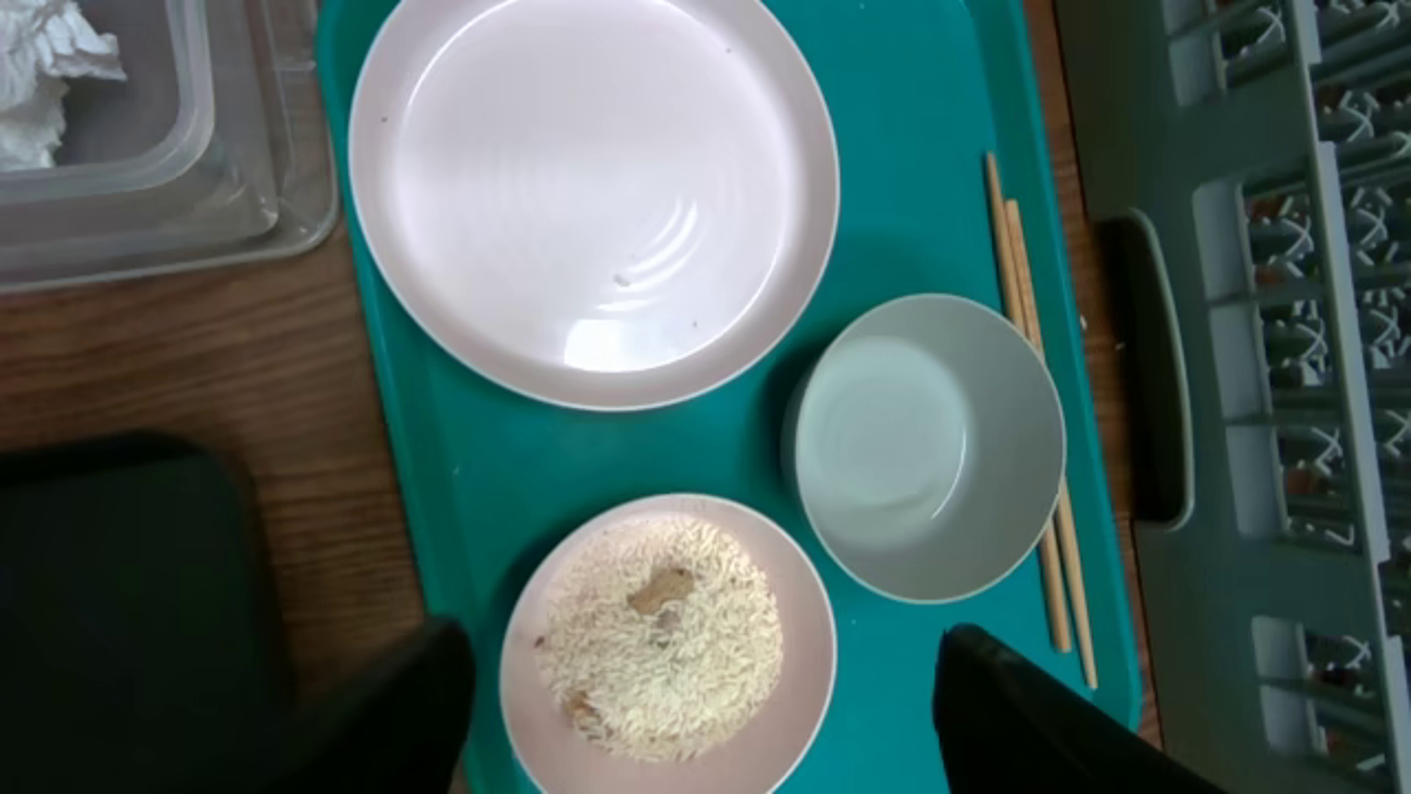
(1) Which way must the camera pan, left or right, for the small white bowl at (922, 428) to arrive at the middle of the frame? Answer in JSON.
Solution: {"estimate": "right"}
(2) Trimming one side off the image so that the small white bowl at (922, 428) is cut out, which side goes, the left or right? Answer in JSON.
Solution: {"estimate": "right"}
